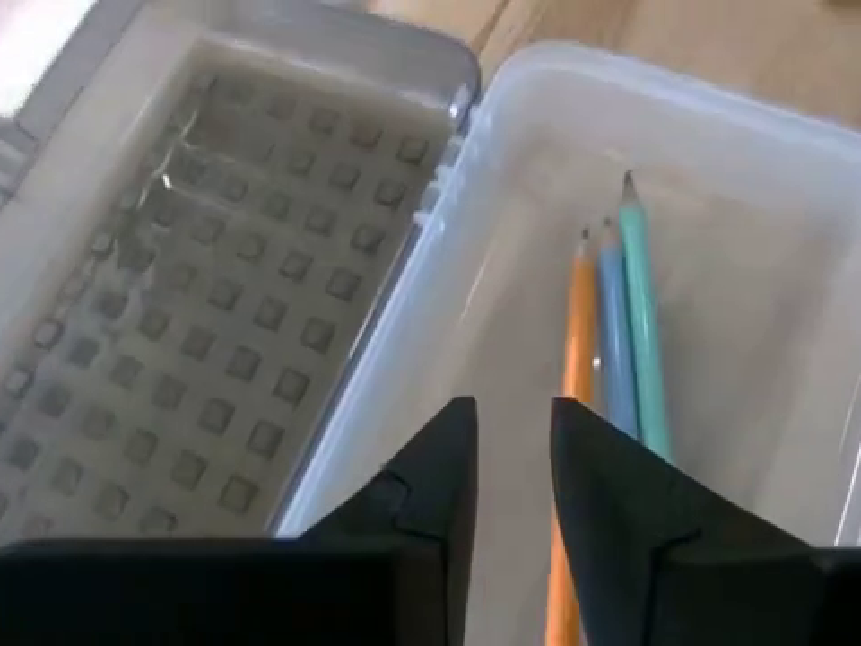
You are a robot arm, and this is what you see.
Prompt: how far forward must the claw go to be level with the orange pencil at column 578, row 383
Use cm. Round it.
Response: about 5 cm

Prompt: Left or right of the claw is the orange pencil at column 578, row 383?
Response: right

